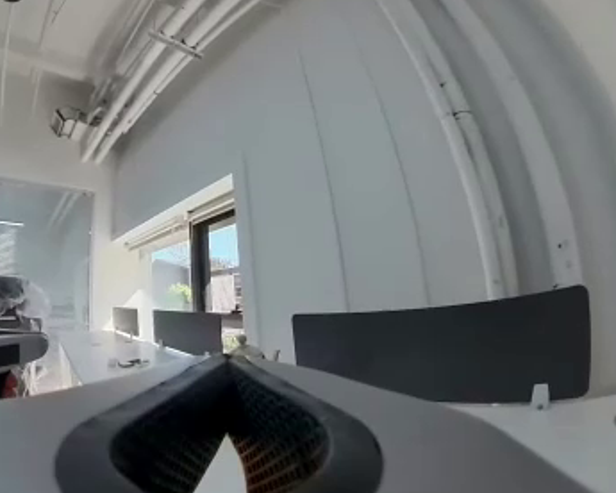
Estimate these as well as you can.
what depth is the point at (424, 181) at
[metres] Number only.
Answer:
0.959
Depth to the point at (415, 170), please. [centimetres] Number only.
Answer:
97.7
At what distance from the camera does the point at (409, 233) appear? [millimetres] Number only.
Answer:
984
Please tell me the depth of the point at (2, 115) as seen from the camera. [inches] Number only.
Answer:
55.4
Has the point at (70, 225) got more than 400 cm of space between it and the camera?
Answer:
nope
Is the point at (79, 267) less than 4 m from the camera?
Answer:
yep
